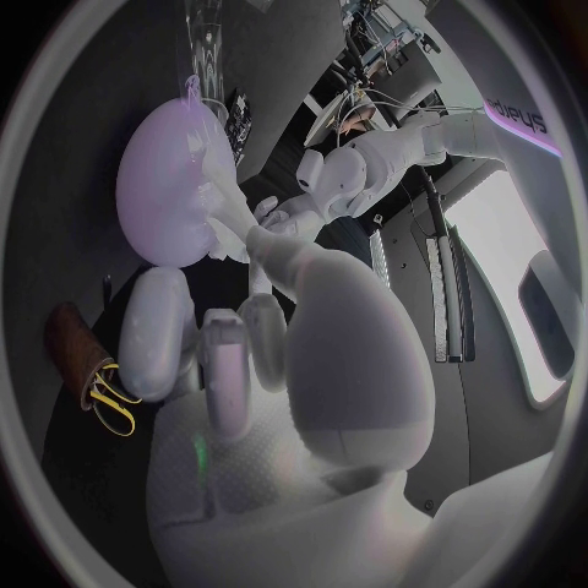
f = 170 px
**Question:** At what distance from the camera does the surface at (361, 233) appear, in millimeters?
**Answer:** Approx. 2478 millimeters.

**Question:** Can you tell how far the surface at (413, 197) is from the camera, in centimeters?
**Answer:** Approx. 209.9 centimeters.

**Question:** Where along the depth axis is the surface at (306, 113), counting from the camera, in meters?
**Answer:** Approx. 1.876 meters.

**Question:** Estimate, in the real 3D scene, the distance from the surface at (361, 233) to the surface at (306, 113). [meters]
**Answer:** Approx. 1.736 meters.

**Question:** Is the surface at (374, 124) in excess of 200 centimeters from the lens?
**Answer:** No.

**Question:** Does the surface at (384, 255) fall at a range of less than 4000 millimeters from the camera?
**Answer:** Yes.

